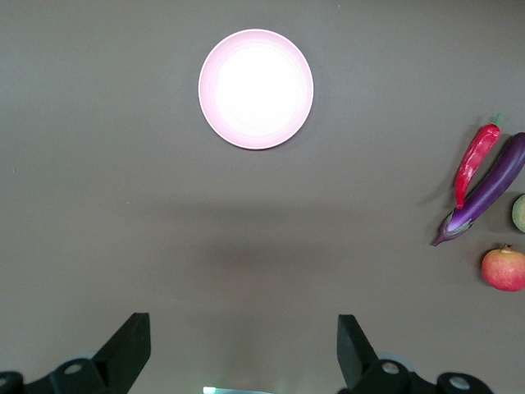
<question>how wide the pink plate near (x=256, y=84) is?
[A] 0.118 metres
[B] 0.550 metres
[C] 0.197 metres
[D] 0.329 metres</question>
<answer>[C] 0.197 metres</answer>
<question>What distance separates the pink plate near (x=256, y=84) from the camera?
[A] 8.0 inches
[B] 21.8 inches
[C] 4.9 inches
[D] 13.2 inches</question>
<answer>[B] 21.8 inches</answer>
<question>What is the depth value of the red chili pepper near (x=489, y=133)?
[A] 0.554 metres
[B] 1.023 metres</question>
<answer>[A] 0.554 metres</answer>
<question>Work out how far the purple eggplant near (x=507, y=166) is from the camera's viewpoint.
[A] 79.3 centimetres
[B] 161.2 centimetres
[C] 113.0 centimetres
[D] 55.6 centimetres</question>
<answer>[D] 55.6 centimetres</answer>
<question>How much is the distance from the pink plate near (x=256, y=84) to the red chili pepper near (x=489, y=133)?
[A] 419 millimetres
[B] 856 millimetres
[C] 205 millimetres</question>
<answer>[A] 419 millimetres</answer>
